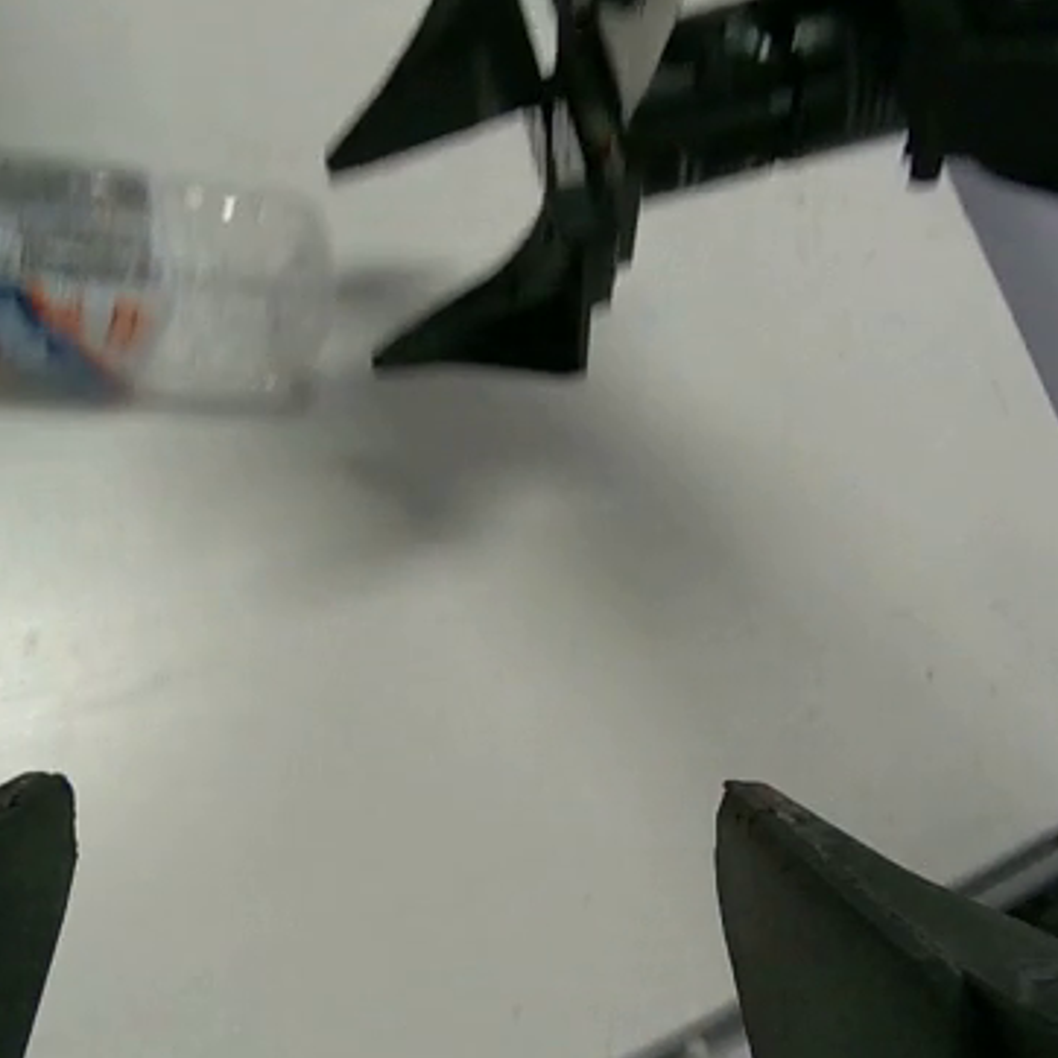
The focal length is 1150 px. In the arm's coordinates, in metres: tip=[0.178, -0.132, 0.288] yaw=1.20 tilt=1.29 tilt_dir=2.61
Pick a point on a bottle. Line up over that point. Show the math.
Bottle: pixel (74, 264)
Going straight down, the gripper lands at: (16, 983)
Gap right in the image ≈ -0.023 m, ignoring height (the point only appears right of the landing spot because of the viewpoint)
Gap up in the image ≈ 0.231 m
Image right, in the arm's axes = (cos(yaw), sin(yaw)) = (cos(1.20), sin(1.20)) = (0.362, 0.932)
Image up, in the arm's axes = (-sin(yaw), cos(yaw)) = (-0.932, 0.362)
Move = gap right × image right + gap up × image up = -0.023 × (0.362, 0.932) + 0.231 × (-0.932, 0.362) = (-0.224, 0.062) m
Goal = tip + move = (0.178, -0.132) + (-0.224, 0.062) = (-0.046, -0.070) m
Length of the move = √((-0.224)² + 0.062²) = 0.232 m
Lined up before moving (within 0.02 m)? 0.232 ≥ 0.02, so no
